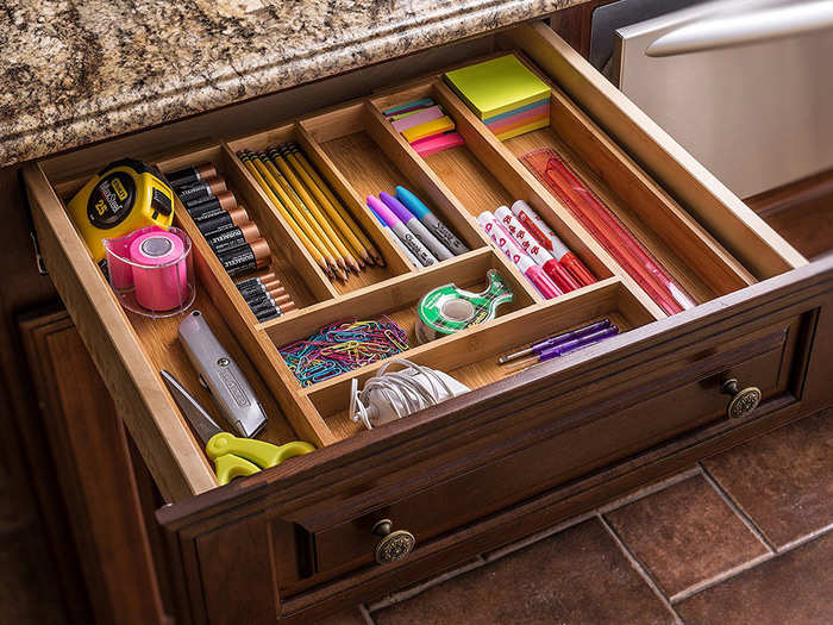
| the yellow pencil at 298,216 depth | 1.73 meters. |
| length of the bamboo drawer organizer at 399,285 | 0.56 meters. |
| distance camera to the scissors at 227,443 | 1.50 meters. |
